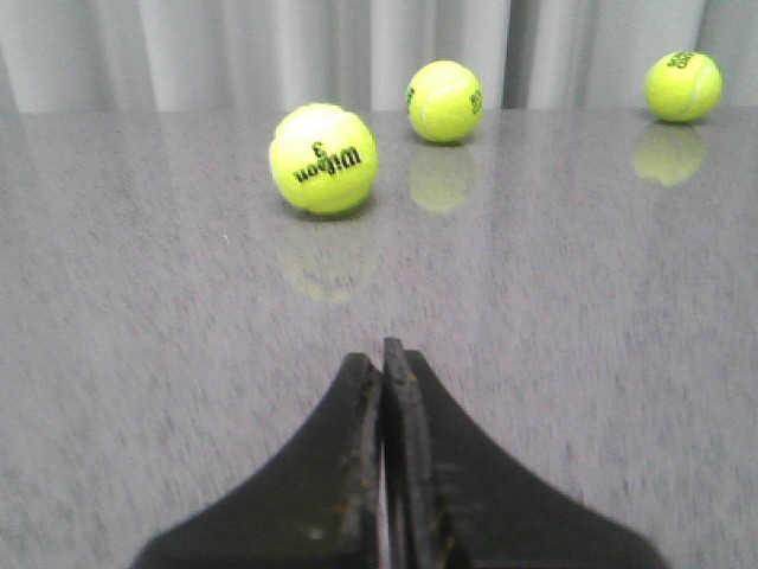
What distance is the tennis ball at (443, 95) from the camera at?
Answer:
Roughly 48.5 cm.
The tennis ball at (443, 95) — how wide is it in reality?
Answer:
Roughly 6.5 cm.
